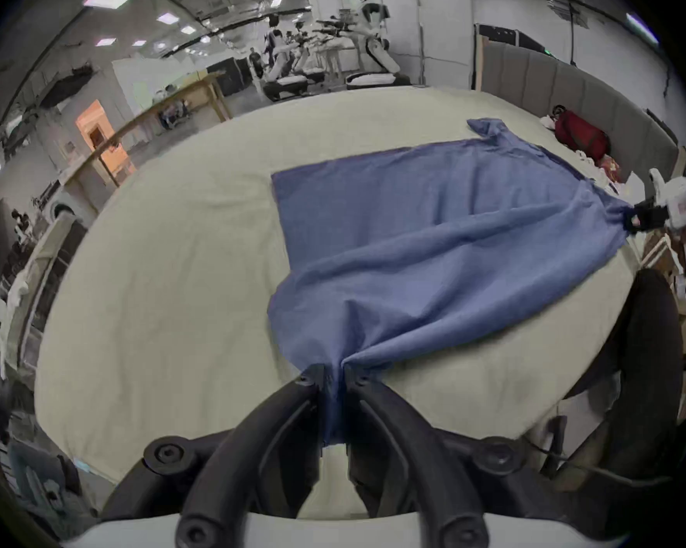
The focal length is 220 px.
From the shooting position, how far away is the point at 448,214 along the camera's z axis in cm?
23.8

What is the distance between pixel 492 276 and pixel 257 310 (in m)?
0.205

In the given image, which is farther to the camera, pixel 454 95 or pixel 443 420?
pixel 454 95

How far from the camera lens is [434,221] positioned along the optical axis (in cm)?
23.1

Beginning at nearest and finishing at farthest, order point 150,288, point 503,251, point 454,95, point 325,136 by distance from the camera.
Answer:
point 503,251 < point 150,288 < point 325,136 < point 454,95

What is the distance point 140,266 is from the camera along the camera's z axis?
0.254m

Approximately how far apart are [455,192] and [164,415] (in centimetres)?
42.4

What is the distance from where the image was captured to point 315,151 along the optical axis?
368 mm

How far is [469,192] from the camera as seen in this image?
0.846 feet

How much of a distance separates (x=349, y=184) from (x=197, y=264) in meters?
0.226

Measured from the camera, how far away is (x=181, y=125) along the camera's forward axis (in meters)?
3.689

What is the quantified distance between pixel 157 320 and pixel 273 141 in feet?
1.472

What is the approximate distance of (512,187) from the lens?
267mm

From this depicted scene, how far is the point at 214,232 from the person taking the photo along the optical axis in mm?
269

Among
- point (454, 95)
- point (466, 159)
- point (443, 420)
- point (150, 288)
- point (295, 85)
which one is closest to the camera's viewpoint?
point (443, 420)

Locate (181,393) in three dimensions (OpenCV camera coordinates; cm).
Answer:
(-14.8, 11.3, 14.8)

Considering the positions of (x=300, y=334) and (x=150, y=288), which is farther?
(x=150, y=288)

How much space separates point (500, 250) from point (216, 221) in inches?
14.01

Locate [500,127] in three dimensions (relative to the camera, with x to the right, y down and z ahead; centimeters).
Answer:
(39.9, -36.1, 37.8)

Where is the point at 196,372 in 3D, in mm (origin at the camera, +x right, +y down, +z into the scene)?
(-134, 92, 161)

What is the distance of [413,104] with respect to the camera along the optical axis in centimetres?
55.0

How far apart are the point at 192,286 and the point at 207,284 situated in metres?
0.024

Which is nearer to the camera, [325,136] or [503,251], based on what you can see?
[503,251]
